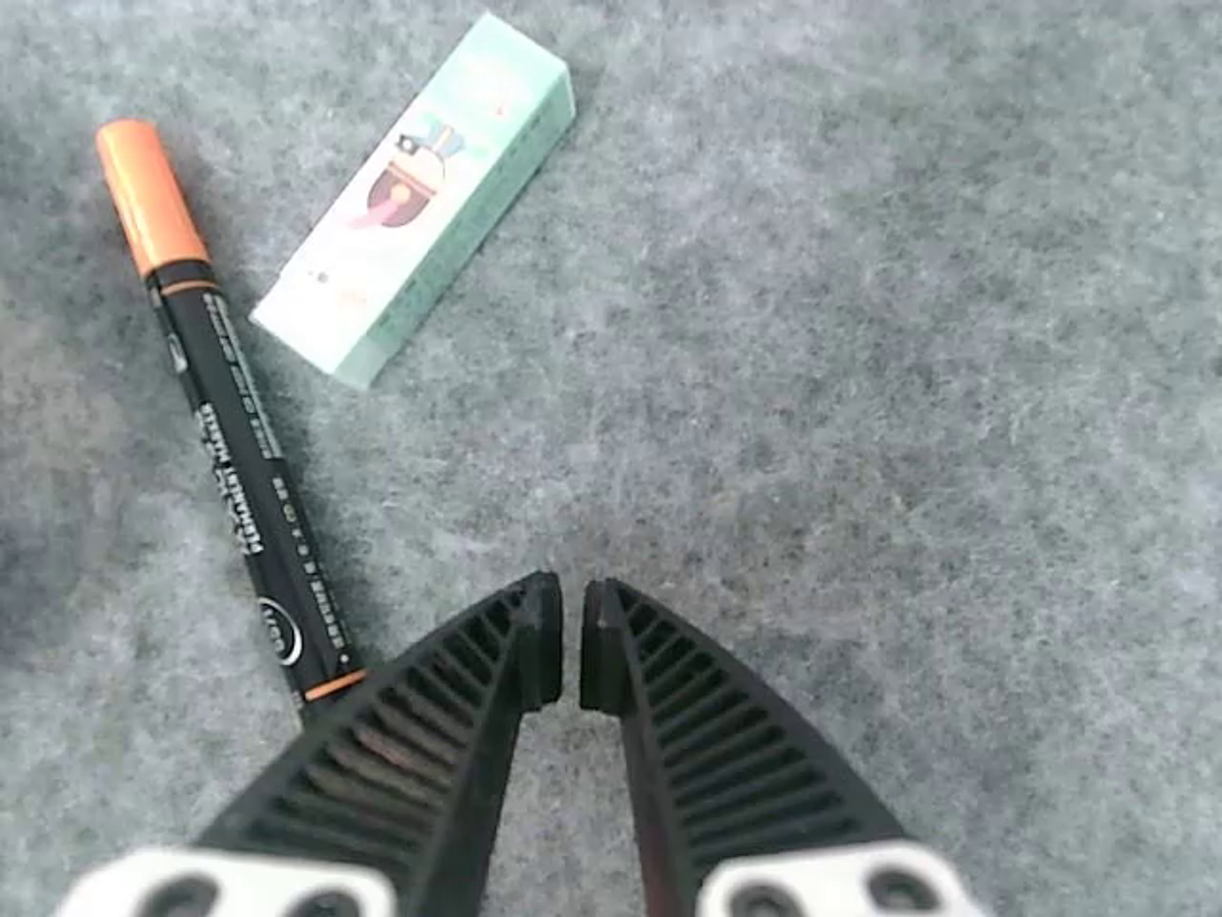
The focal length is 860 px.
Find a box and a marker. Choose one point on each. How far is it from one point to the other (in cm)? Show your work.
Box: pixel (411, 199), depth ~ 13.5 cm
Marker: pixel (239, 459), depth ~ 13.7 cm
Difference in the image plane ~ 4.9 cm
Depth difference = 13.7 - 13.5 = 0.2 cm
Straight-line distance = sqrt(difference in the image plane**2 + depth difference**2) = sqrt(4.9**2 + 0.2**2) = 4.9 cm
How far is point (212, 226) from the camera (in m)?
0.15
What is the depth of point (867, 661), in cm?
14.0
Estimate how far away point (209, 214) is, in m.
0.15
